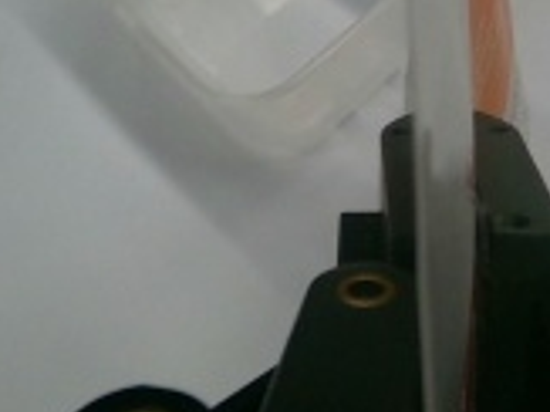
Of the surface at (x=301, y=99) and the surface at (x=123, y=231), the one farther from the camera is the surface at (x=123, y=231).
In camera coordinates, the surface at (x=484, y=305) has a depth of 7cm.
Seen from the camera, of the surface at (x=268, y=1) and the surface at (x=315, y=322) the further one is the surface at (x=268, y=1).
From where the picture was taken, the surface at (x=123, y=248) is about 28cm away.
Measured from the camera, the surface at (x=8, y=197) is 31cm away.
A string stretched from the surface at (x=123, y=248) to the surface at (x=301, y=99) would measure 9cm.
